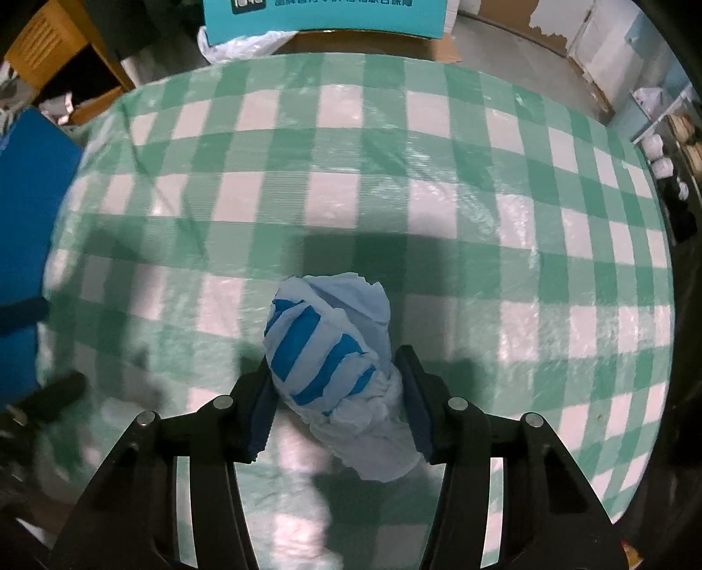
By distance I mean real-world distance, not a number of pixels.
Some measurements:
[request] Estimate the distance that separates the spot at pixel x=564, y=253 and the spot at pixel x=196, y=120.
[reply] 11.1 in
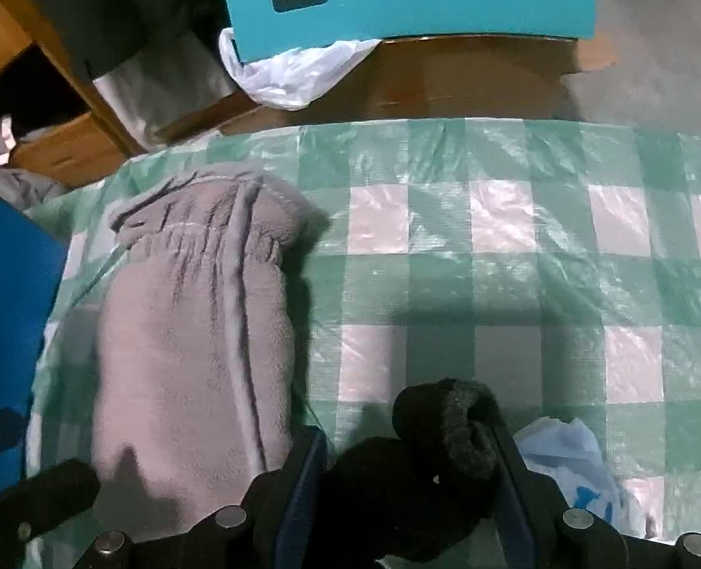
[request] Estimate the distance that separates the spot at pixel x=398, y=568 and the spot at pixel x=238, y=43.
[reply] 17.3 in
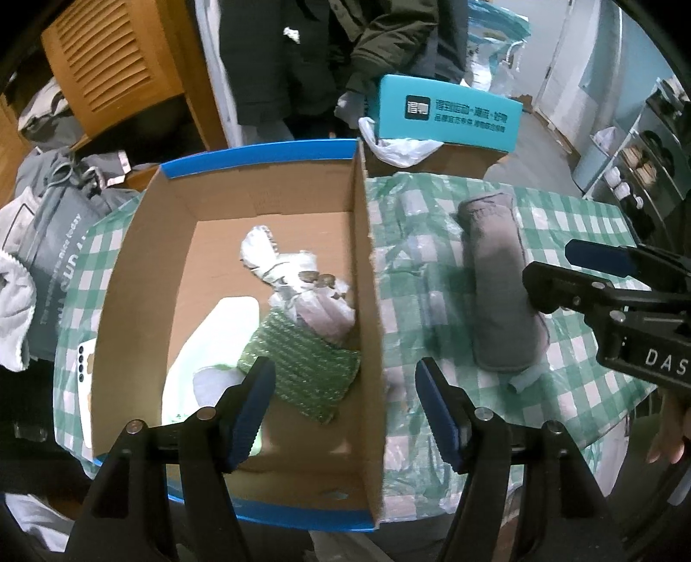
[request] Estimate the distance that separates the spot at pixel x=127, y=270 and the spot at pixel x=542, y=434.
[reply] 12.0 in
